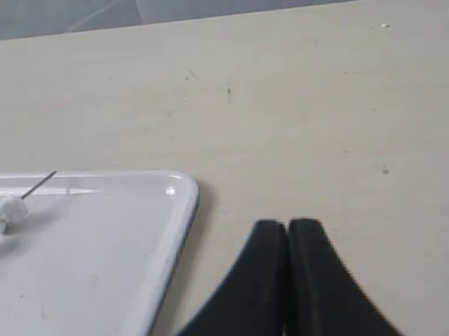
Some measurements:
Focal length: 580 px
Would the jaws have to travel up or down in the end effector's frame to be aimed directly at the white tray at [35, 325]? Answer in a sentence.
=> To aim directly at the white tray at [35, 325], the end effector must shift, in its own frame, down.
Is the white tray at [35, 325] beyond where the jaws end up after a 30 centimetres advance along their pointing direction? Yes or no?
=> no
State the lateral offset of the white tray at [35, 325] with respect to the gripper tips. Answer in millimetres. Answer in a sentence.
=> The side offset from the fingertips to the white tray at [35, 325] works out to 144 millimetres to the left.
